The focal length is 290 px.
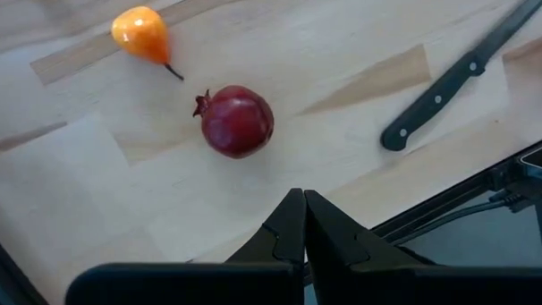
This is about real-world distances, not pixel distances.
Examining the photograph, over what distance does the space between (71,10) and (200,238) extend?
0.610 feet

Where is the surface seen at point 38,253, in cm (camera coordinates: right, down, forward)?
(-17.7, 7.7, 22.0)

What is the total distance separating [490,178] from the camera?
0.272 metres

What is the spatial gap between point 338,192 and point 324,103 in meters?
0.079

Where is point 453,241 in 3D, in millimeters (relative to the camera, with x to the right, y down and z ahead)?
(173, 85, 272)

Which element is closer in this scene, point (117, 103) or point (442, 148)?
point (117, 103)

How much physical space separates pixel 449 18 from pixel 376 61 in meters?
0.071

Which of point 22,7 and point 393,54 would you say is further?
point 393,54

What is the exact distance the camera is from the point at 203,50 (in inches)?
8.14

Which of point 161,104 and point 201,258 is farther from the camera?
point 201,258

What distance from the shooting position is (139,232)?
0.752ft

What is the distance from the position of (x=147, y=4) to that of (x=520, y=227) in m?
0.377

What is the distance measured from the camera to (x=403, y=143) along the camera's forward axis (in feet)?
0.775

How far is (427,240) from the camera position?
268mm

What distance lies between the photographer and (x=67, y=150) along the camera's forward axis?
0.207 metres

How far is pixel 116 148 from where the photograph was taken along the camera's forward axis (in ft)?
0.696

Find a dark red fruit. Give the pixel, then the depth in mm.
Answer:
(237, 122), 177 mm

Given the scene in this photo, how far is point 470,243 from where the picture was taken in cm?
27.4
